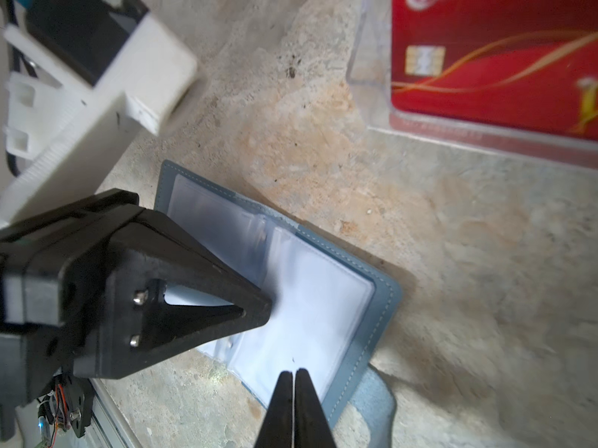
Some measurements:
Depth check: which is nearer the camera, the surface at (239, 223) or the surface at (84, 368)?
Answer: The surface at (84, 368).
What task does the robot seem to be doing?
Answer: Handling a card holder
Give me the range from the camera to the red credit cards near (525, 77).
Answer: 0.072 m.
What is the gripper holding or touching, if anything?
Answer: Apparently the open blue-grey holder
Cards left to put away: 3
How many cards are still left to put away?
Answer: There are 3 cards left to put away.
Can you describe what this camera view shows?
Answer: A black robot gripper reaches in from the left over a small open holder with a blue-grey border and clear plastic pockets. A red card with a chip sits in a clear plastic case at the top right. Everything rests on a worn, mottled grey and brown surface.
